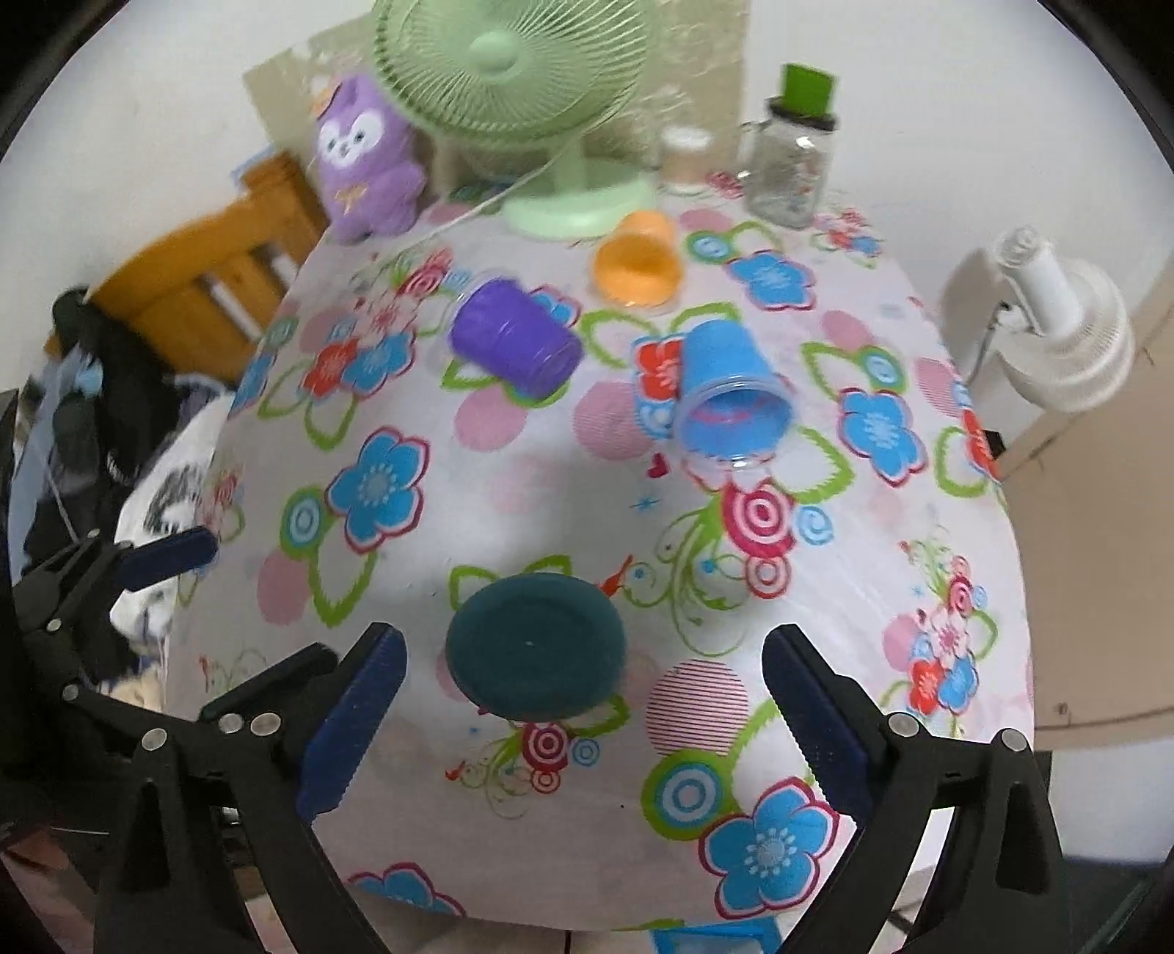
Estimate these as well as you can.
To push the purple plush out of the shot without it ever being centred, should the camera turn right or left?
right

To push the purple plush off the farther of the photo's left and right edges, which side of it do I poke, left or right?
left

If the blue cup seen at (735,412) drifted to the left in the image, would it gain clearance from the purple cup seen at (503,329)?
no

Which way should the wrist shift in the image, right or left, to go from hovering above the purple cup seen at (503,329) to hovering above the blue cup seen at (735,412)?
right

